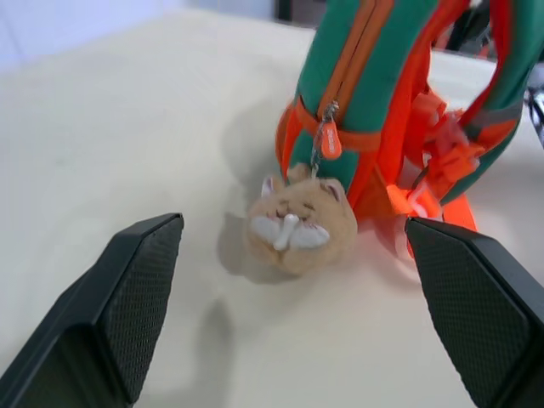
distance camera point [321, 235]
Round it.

19 cm

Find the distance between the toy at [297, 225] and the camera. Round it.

19 cm

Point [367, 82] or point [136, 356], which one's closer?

point [136, 356]

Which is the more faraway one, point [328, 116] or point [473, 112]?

point [473, 112]

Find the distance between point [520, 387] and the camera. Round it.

6 cm

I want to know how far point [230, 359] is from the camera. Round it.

19 cm

